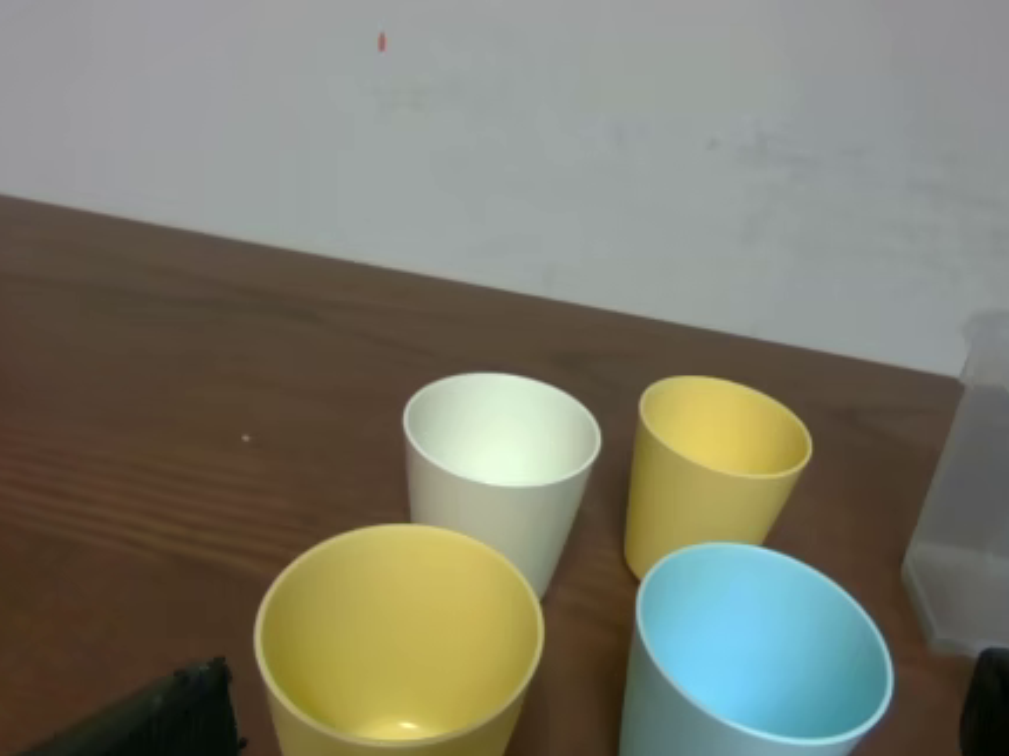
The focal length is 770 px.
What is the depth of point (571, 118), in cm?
52.5
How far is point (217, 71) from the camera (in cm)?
53.4
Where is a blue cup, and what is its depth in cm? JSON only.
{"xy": [759, 670], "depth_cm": 27.2}
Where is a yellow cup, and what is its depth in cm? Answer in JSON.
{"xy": [712, 414], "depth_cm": 35.7}
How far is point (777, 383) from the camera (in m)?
0.547
